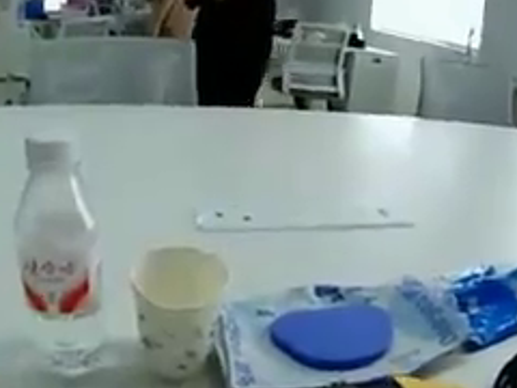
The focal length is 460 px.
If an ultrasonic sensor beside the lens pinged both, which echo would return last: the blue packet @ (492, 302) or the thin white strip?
the thin white strip
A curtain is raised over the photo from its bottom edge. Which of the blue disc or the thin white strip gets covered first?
the blue disc
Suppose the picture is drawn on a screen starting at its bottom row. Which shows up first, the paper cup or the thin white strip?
the paper cup
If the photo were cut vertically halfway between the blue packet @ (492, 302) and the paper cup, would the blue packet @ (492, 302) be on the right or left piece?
right
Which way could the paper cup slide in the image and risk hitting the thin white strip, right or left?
right
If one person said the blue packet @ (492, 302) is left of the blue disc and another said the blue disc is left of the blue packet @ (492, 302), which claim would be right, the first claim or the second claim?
the second claim
